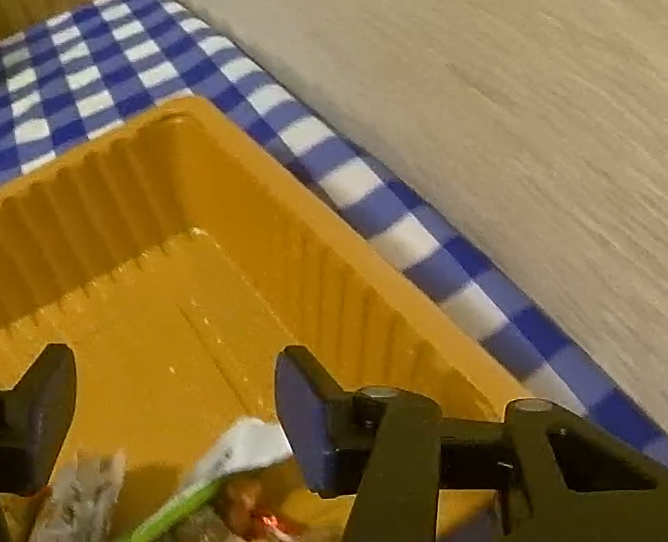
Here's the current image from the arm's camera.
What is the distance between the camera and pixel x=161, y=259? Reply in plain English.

That's 371 millimeters.

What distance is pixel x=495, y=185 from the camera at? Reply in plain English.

Looks like 294 millimeters.

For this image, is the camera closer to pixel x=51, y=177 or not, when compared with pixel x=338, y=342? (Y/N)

N.

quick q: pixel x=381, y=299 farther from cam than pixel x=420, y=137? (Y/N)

N.

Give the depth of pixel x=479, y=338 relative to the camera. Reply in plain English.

I'd say 299 millimeters.

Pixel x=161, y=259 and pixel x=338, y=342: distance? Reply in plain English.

I'd say 135 millimeters.

